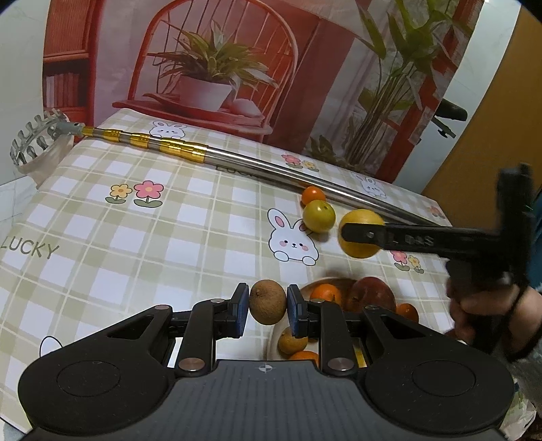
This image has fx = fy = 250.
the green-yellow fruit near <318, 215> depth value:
0.34 meters
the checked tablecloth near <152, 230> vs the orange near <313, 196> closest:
The checked tablecloth
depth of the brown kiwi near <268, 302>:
0.13 meters
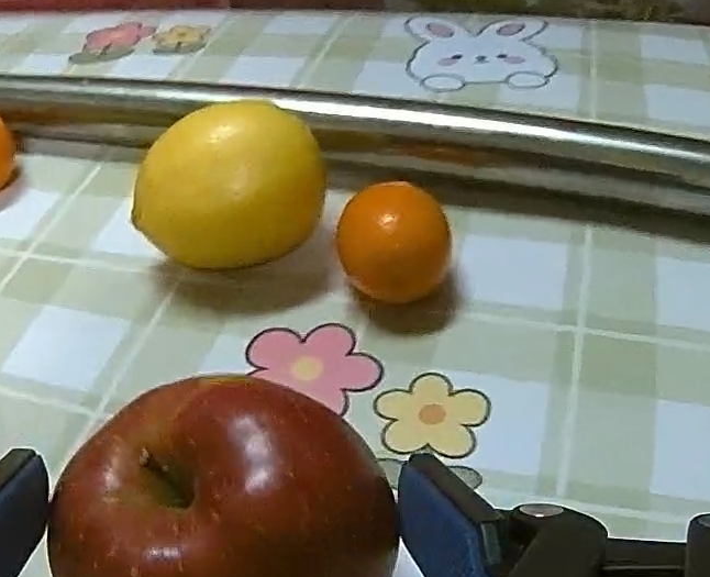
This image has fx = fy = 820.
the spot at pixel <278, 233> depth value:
0.26 meters
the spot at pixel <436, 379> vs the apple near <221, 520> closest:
The apple near <221, 520>
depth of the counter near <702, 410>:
0.22 meters
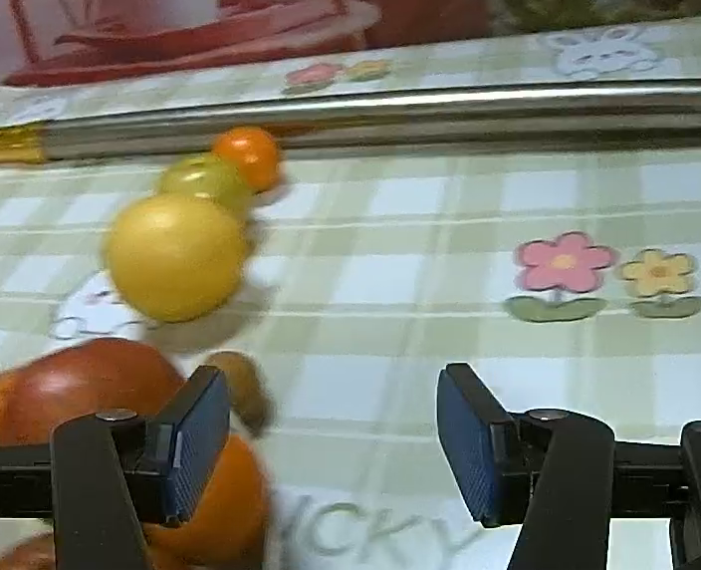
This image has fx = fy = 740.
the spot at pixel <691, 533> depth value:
0.08 meters
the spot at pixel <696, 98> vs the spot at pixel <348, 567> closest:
The spot at pixel <348, 567>
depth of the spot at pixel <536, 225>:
0.33 meters
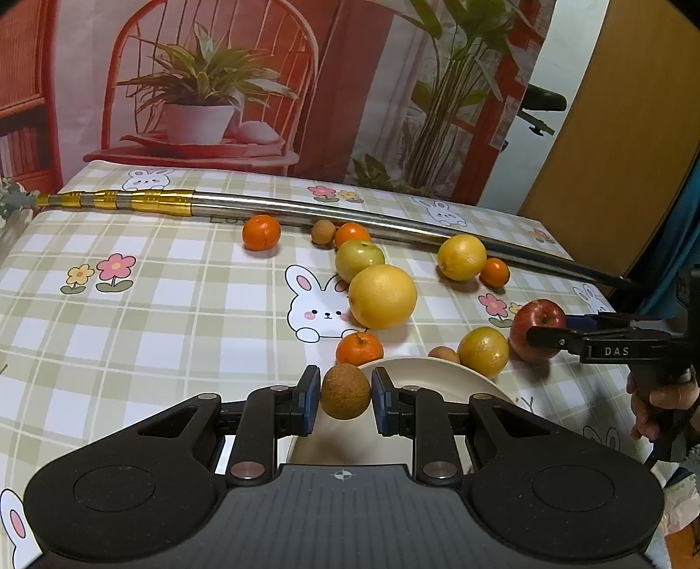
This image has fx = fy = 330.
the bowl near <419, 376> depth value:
0.24 meters
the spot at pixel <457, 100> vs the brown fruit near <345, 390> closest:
The brown fruit near <345, 390>
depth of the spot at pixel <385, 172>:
0.72 meters
